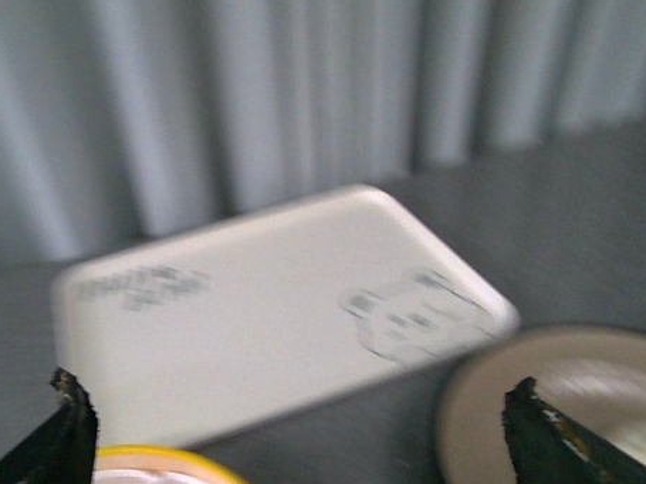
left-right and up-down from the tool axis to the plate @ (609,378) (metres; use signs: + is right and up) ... [0.25, -0.18]
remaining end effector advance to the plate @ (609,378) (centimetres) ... 23
